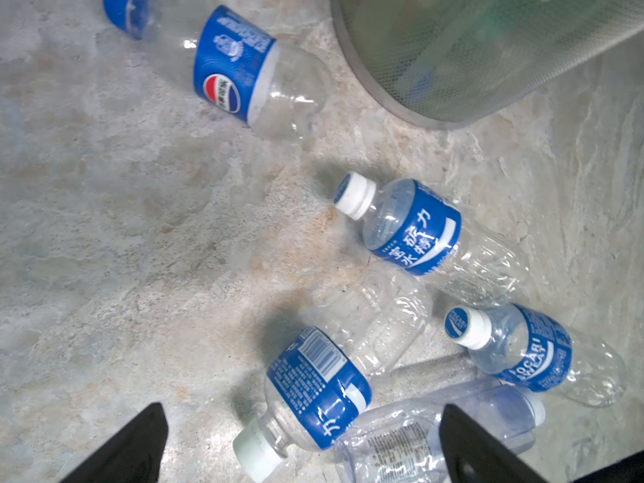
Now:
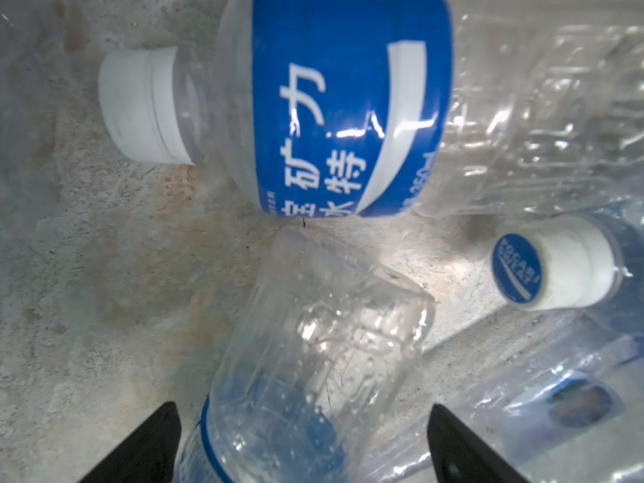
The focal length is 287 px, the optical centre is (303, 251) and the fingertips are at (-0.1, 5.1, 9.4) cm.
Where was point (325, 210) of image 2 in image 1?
[405, 257]
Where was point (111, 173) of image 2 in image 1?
[293, 202]
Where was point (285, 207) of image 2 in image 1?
[394, 249]
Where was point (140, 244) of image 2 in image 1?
[289, 239]
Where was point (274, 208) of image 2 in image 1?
[389, 247]
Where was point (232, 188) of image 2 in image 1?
[341, 237]
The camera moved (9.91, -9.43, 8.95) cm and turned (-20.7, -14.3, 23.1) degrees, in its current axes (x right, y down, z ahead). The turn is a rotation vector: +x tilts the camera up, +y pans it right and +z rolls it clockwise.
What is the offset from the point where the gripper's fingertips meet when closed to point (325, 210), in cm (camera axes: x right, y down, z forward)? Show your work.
In image 1: (405, 257)
Lens distortion: small
Corrected for the turn = (405, 257) rotated by (20.7, 14.3, -23.1) degrees = (478, 76)
Parallax in x = 478 - 325 = 153 px
Pixels from centre = 478 - 303 = 175 px
Depth = (focal length * move right - pixels from centre * move ahead) / parallax = (287 * 9.91 - 175 * 8.95) / 153 = (2844.17 - 1566.25) / 153 = 1277.92 / 153 = 8.4 cm
Right of the camera = (x - centre x) * depth / focal length = (325 - 303) * 8.4 / 287 = 0.6 cm
Down from the camera = (y - centre y) * depth / focal length = (210 - 251) * 8.4 / 287 = -1.2 cm
From the fingertips = (right, down, depth) - fingertips = (0.6, -1.2, 8.4) - (-0.1, 5.1, 9.4) = (0.7, -6.3, -1.0) cm
Would the fingertips close on that exact spot? no
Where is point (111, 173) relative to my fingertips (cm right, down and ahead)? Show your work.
In image 1: (293, 202)
Lens distortion: small
Corrected for the turn = (293, 202) rotated by (20.7, 14.3, -23.1) degrees = (323, 78)
Parallax in x = 323 - 111 = 212 px
Pixels from centre = 323 - 303 = 20 px
Depth = (focal length * move right - pixels from centre * move ahead) / parallax = (287 * 9.91 - 20 * 8.95) / 212 = (2844.17 - 179) / 212 = 2665.17 / 212 = 12.6 cm
Right of the camera: about -8.5 cm
Down from the camera: about -3.2 cm
From the fingertips = (right, down, depth) - fingertips = (-8.5, -3.2, 12.6) - (-0.1, 5.1, 9.4) = (-8.4, -8.3, 3.2) cm
Would the fingertips close on that exact spot? no
